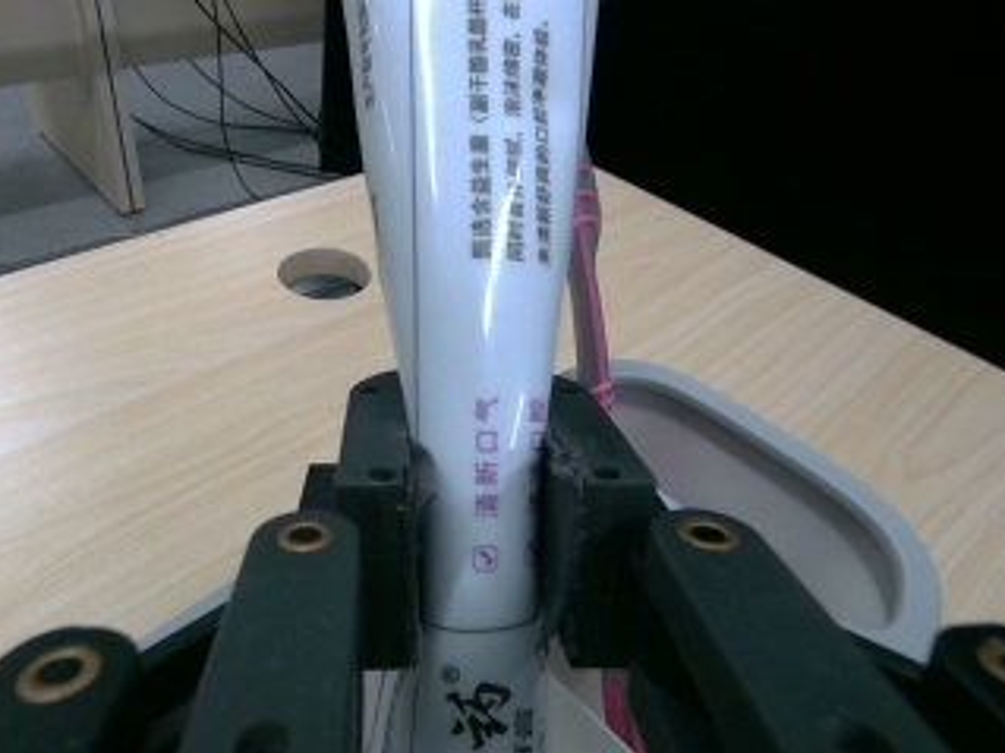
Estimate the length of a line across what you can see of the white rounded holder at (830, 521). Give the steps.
Physical size ≈ 7.1 cm
Edges: (618, 384), (940, 616)
Size in pixels = √((940 - 618)² + (616 - 384)²) = 397 px
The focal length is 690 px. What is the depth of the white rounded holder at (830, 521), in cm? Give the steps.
Depth = focal length · physical size / size in pixels = 690 · 7.1 / 397 = 12.3 cm
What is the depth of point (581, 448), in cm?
8.2
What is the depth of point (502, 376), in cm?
8.6
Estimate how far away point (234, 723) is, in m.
0.048
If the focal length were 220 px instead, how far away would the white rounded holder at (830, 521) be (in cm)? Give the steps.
Depth = focal length · physical size / size in pixels = 220 · 7.1 / 397 = 3.9 cm
